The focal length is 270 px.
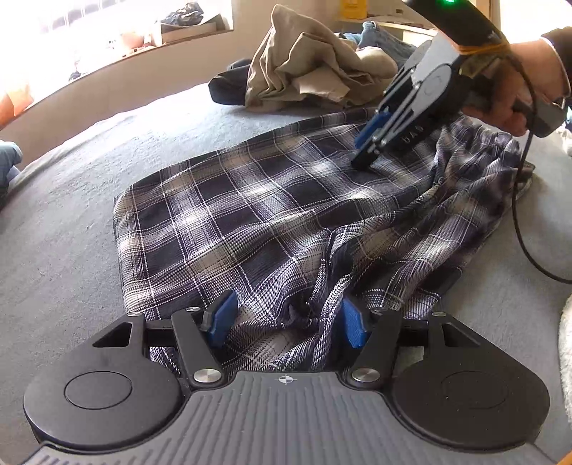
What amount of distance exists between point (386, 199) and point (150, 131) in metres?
0.391

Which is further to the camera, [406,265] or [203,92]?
[203,92]

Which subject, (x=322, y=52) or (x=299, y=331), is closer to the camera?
(x=299, y=331)

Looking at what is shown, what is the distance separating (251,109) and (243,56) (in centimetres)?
104.0

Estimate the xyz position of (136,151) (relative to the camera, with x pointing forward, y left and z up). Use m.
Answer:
(0.339, 0.222, 0.129)

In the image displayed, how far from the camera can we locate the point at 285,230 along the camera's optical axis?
185 millimetres

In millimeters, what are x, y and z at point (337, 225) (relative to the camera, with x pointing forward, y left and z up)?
(185, -36, 9)

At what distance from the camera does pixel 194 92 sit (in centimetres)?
53.2

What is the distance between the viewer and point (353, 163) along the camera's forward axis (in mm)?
233

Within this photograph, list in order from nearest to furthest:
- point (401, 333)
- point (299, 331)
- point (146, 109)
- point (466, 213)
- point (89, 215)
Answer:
point (401, 333), point (299, 331), point (466, 213), point (89, 215), point (146, 109)

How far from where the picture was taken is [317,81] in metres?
0.333

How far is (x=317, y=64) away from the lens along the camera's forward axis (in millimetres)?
328

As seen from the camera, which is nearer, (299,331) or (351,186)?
(299,331)

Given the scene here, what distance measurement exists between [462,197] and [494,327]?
4.24 inches

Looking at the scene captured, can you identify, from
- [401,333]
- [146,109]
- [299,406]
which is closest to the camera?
[299,406]

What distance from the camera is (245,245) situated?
7.13 inches

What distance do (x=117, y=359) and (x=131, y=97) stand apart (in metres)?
1.293

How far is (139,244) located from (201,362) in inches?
6.28

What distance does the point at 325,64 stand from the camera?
323mm

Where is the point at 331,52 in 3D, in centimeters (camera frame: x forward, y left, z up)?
(29.6, -6.3, 25.1)

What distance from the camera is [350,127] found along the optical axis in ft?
0.947

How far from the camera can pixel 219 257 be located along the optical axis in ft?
0.586

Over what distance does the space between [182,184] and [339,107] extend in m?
0.270
